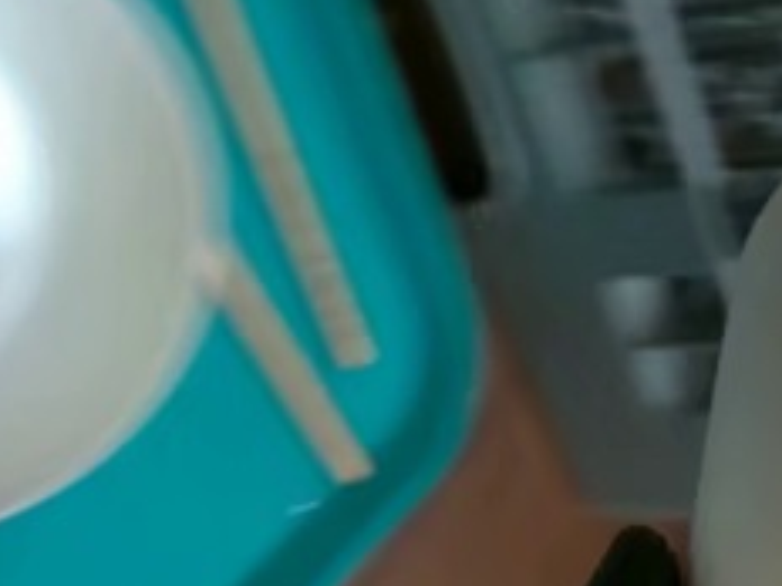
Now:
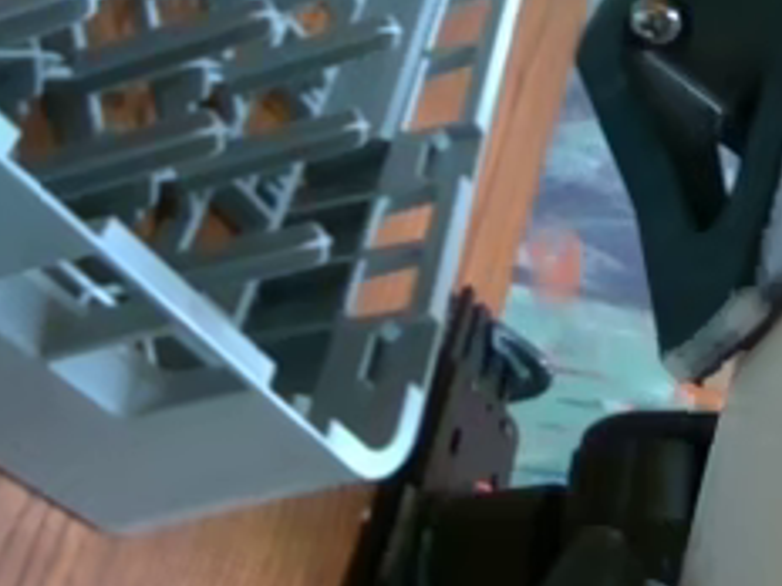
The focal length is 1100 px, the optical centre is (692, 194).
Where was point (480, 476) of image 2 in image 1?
out of view
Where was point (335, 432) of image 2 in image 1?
out of view
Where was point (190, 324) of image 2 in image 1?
hidden
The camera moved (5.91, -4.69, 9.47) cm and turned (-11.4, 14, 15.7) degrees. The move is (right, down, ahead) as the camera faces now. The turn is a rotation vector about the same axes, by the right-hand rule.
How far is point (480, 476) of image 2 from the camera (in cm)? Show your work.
Same point in image 1: out of view, so can't triangulate
Depth by eye ≈ 54.8 cm
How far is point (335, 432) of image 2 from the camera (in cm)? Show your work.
Same point in image 1: out of view, so can't triangulate
Depth by eye ≈ 31.8 cm
